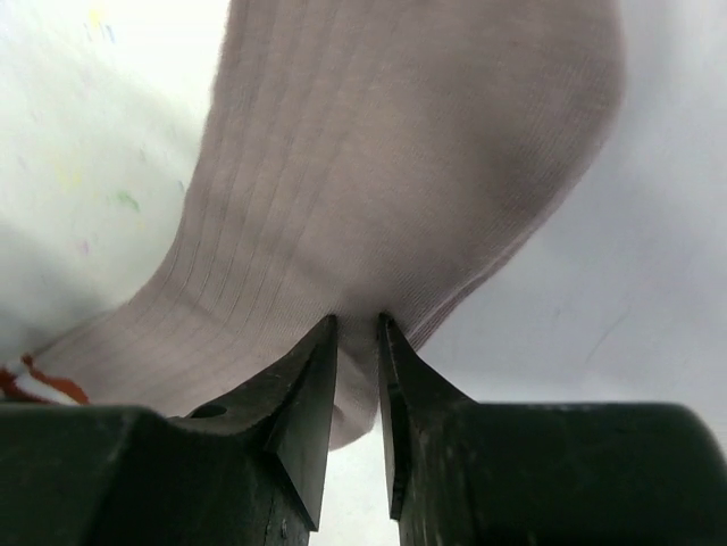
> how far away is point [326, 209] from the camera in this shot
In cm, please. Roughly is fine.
13 centimeters
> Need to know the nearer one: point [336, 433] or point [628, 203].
Point [628, 203]
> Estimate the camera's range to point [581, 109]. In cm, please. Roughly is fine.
10 centimeters
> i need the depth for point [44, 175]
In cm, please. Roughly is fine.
13 centimeters
